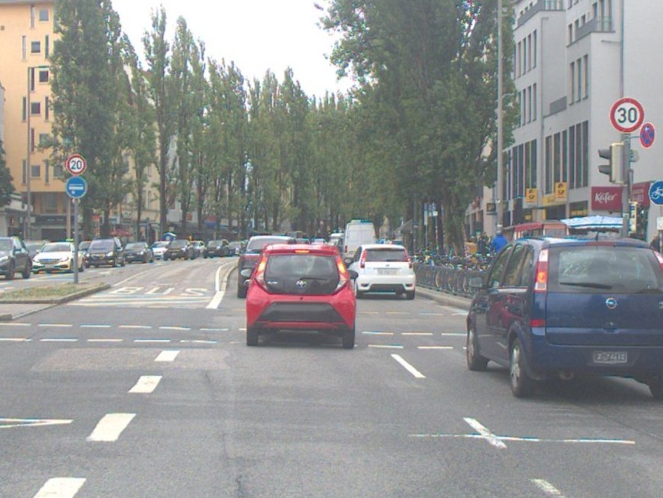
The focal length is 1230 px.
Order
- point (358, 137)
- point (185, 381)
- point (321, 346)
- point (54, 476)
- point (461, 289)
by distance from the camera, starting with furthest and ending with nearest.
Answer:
point (358, 137)
point (461, 289)
point (321, 346)
point (185, 381)
point (54, 476)

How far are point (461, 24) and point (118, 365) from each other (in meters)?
48.9

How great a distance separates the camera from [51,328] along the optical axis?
66.9 ft

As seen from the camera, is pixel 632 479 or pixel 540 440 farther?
pixel 540 440

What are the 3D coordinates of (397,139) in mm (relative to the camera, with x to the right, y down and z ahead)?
(3515, -5603, 66380)

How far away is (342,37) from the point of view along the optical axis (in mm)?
65899

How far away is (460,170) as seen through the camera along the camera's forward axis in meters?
63.1

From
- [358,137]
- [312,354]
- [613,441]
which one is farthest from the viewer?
[358,137]

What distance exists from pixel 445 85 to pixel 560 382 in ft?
164

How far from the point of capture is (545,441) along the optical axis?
31.4 ft

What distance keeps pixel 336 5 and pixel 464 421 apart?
2111 inches

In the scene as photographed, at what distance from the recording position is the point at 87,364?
14.8 metres

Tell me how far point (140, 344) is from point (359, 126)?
1983 inches

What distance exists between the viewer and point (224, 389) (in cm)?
1246

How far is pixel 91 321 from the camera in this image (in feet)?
72.9

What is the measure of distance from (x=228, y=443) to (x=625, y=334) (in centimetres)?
441

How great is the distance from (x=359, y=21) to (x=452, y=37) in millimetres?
7437

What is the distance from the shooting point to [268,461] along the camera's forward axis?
863 centimetres

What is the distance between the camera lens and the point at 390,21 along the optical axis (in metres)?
61.7

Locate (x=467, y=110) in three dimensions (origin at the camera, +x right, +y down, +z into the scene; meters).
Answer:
(6.86, -6.67, 62.46)

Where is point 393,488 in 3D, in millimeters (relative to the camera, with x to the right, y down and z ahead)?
(389, 1440, 7820)

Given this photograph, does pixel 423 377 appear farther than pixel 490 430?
Yes
